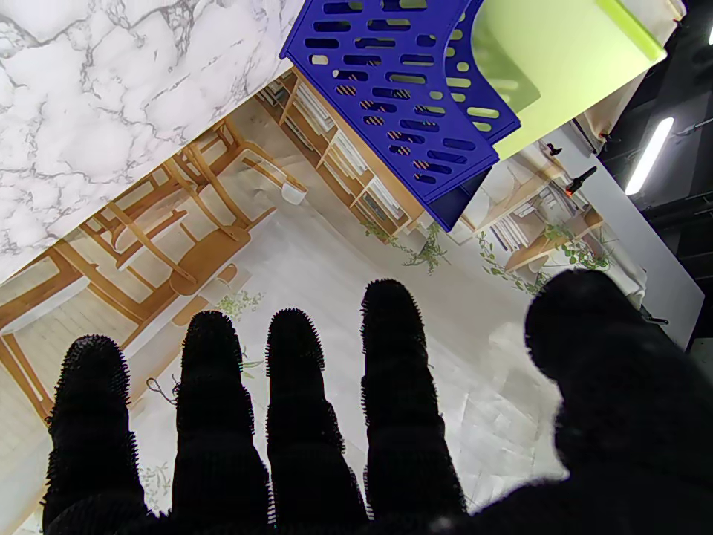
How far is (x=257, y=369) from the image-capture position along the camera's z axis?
61.7cm

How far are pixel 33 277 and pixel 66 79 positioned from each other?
39.1 centimetres

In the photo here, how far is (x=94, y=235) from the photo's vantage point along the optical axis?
1.827 ft

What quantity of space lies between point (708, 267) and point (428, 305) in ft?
9.578

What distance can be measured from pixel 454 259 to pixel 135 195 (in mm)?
699

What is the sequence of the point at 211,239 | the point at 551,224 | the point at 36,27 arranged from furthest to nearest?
the point at 551,224, the point at 211,239, the point at 36,27

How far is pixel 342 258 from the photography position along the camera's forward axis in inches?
32.05

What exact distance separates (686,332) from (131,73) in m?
2.861

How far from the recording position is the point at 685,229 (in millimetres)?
3412

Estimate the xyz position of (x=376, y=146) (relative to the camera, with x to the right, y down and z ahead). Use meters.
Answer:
(0.023, -0.150, 0.513)

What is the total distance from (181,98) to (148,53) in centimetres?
10.0

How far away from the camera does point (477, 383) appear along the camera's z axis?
0.816 meters

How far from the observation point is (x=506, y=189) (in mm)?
1111

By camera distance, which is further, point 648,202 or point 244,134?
point 648,202

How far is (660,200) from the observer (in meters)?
3.659

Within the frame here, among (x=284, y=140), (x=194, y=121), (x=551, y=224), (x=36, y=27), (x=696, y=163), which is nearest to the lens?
(x=36, y=27)

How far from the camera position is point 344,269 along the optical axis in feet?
2.636

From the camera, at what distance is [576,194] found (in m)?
1.292

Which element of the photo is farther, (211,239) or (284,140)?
(284,140)

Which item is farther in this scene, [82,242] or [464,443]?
[464,443]

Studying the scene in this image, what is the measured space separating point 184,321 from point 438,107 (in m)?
0.458

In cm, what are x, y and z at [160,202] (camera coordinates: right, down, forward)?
(-32.6, -10.8, 64.1)

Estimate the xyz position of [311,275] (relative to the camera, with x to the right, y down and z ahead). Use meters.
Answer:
(-0.086, 0.015, 0.757)
